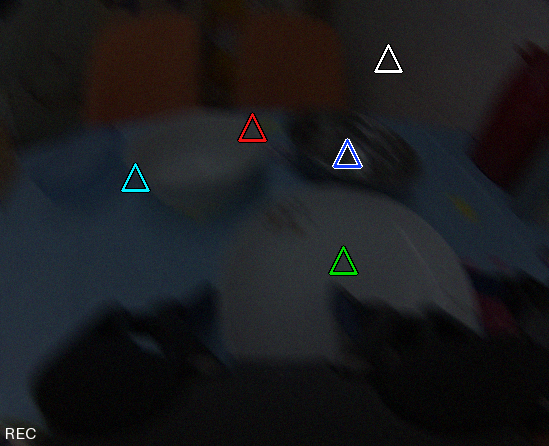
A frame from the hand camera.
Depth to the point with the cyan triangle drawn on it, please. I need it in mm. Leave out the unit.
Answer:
217
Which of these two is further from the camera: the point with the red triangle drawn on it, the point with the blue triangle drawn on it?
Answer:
point with the blue triangle drawn on it
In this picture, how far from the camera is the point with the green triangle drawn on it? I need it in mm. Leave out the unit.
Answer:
188
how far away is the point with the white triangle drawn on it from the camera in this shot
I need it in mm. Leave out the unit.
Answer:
666
